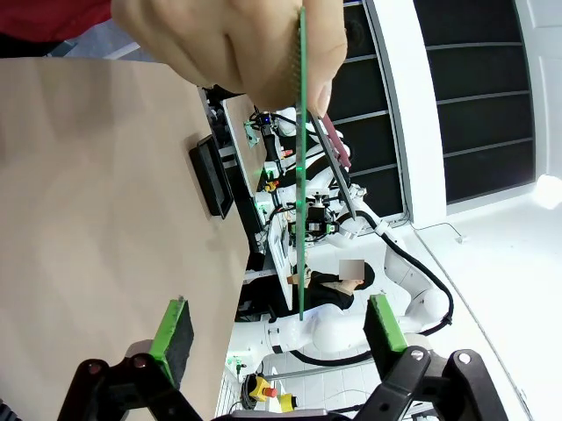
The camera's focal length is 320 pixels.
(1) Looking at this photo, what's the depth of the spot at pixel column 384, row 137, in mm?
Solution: It's about 4588 millimetres away.
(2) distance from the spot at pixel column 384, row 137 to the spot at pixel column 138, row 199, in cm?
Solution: Best guess: 467.3 centimetres.
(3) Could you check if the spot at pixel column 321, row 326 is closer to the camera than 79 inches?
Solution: Yes.
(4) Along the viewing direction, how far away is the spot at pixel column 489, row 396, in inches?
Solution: It's 2.8 inches away.
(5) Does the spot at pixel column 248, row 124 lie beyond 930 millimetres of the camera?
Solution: Yes.
